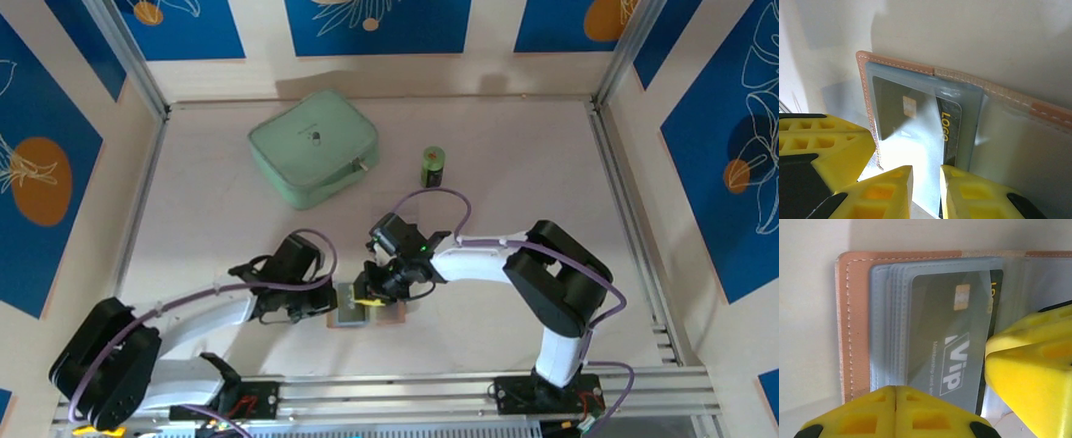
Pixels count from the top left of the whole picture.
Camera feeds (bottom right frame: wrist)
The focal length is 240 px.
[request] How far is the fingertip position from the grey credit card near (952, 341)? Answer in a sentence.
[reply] Right now, the grey credit card near (952, 341) is 3.4 cm from the gripper tips.
